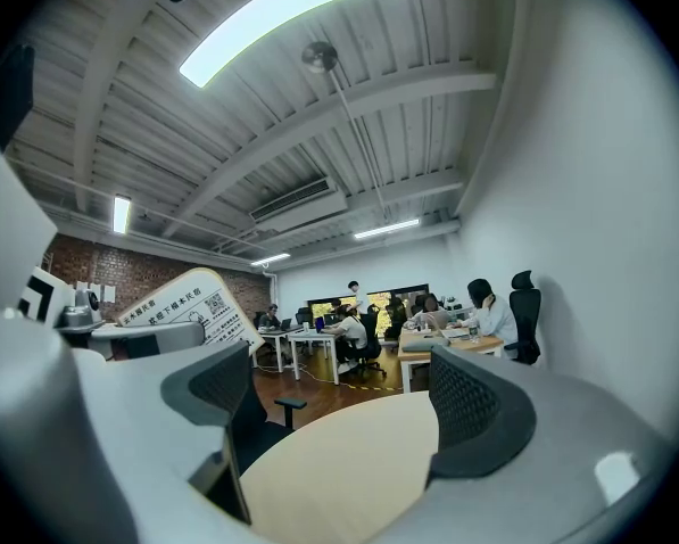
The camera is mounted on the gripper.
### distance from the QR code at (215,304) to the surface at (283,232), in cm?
Close to 328.2 cm.

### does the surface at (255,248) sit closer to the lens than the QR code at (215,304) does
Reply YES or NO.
NO

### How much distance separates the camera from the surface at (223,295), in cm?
The camera is 16.9 cm from the surface at (223,295).

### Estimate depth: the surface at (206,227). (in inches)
Maybe 114.6 in.

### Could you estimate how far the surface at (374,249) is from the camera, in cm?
Roughly 434.2 cm from the viewpoint.

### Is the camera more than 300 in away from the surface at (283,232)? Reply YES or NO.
NO

